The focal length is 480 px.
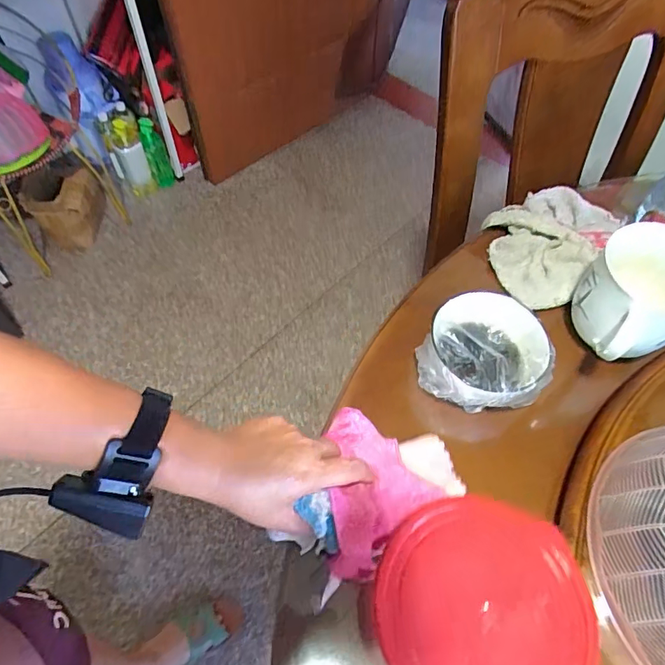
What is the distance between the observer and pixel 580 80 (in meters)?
0.752

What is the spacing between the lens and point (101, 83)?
154.1cm

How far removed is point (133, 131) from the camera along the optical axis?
1577 millimetres

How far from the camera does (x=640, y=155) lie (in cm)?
90.3

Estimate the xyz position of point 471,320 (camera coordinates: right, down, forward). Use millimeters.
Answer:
(149, -12, 518)

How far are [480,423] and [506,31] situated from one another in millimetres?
517

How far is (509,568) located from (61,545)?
1.148 metres

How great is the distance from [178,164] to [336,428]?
1550mm

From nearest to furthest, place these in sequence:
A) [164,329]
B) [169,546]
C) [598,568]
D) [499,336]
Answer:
[598,568]
[499,336]
[169,546]
[164,329]

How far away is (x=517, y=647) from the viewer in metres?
0.331

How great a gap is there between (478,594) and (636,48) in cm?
81.7

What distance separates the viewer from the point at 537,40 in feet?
2.199

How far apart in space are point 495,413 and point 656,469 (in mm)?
163

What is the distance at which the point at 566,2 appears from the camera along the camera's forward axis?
64.4 centimetres

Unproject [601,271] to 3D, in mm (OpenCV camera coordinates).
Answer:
(275, -62, 492)

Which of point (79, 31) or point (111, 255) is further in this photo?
point (111, 255)

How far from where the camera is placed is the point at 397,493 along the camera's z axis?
1.444 ft

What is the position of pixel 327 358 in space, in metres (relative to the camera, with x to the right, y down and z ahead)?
(-0.014, 0.082, 1.509)

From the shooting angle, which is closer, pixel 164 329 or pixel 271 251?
pixel 164 329

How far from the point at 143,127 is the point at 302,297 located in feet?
2.543

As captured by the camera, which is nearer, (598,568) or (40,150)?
(598,568)

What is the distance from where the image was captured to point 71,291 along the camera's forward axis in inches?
61.18

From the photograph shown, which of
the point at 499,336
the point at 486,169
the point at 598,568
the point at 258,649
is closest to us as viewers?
the point at 598,568
